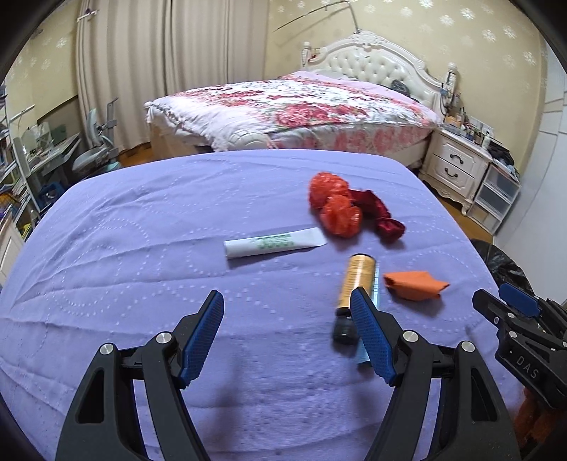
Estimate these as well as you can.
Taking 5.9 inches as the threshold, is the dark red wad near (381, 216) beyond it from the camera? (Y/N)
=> Y.
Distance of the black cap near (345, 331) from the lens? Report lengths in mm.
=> 130 millimetres.
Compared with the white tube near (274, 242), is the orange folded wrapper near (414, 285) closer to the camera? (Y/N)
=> Y.
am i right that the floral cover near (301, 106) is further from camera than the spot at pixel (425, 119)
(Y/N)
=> N.
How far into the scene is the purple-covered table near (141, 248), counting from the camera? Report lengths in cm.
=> 19.3 centimetres.
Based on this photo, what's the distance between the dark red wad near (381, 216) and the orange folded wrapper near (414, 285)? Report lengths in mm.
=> 87 millimetres.
